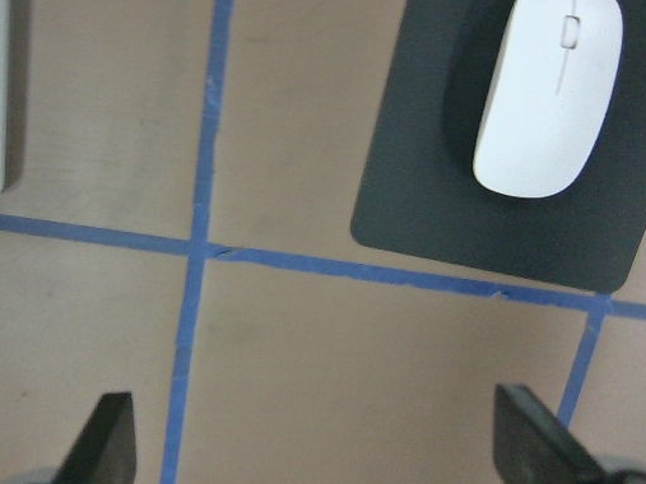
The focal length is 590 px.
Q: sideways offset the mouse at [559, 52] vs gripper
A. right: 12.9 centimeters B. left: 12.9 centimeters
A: A. right: 12.9 centimeters
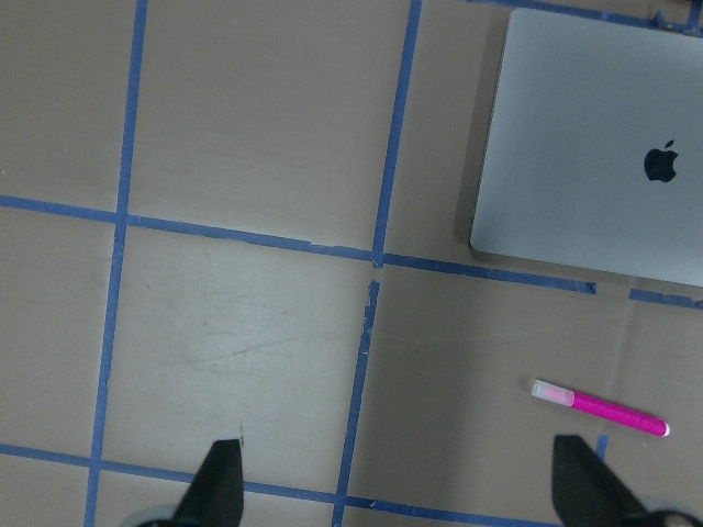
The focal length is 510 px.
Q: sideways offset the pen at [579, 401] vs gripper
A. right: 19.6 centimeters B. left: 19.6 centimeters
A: A. right: 19.6 centimeters
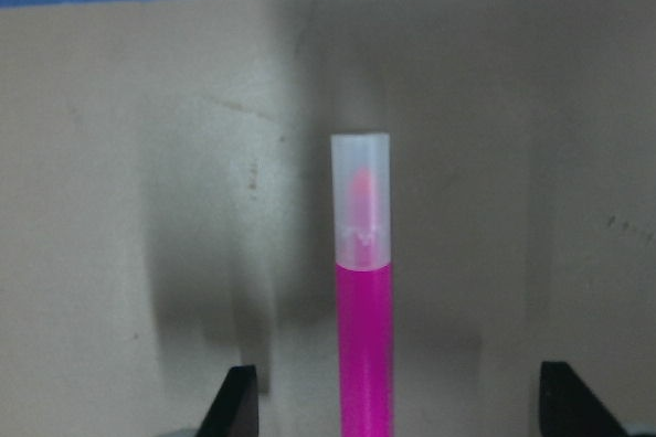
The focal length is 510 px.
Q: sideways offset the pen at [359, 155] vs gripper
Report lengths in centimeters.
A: Left: 1.1 centimeters.
